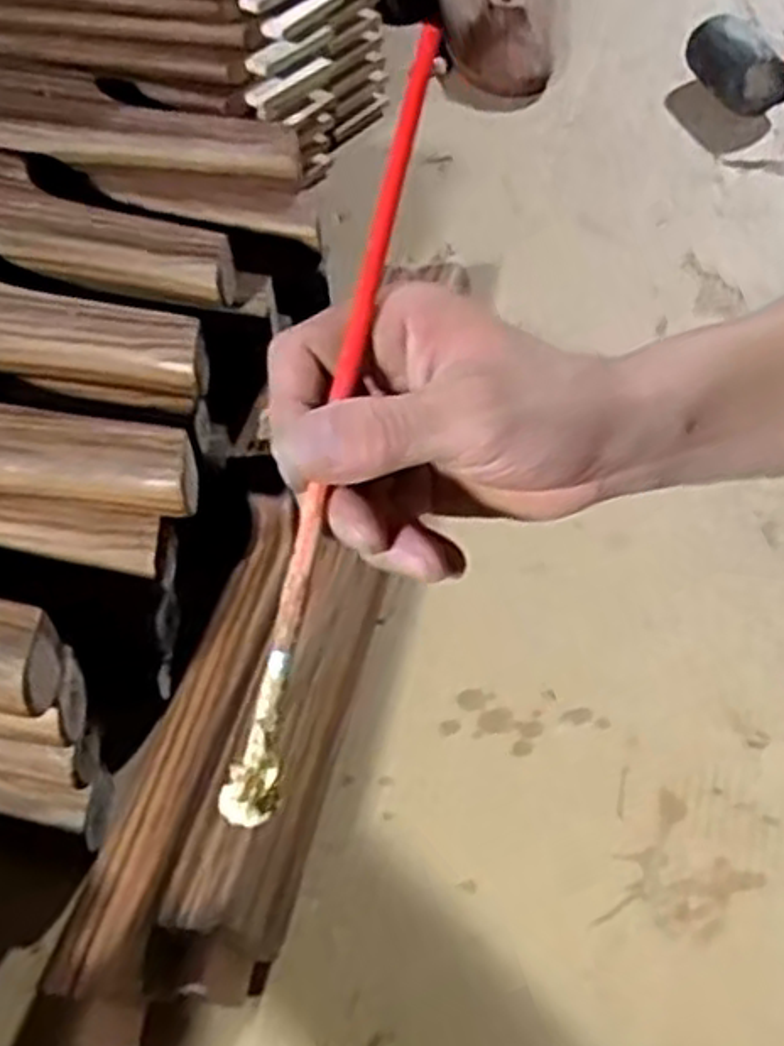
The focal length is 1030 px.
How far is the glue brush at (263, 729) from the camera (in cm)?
31.3
